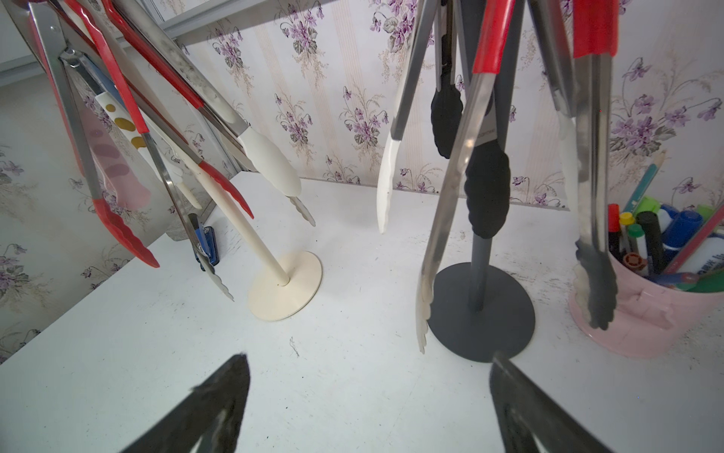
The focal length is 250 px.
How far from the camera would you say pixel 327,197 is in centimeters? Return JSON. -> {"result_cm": 63.0}
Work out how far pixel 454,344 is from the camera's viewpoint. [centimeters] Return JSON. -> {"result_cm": 32.4}
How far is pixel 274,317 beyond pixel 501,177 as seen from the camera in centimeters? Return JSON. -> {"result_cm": 23.3}
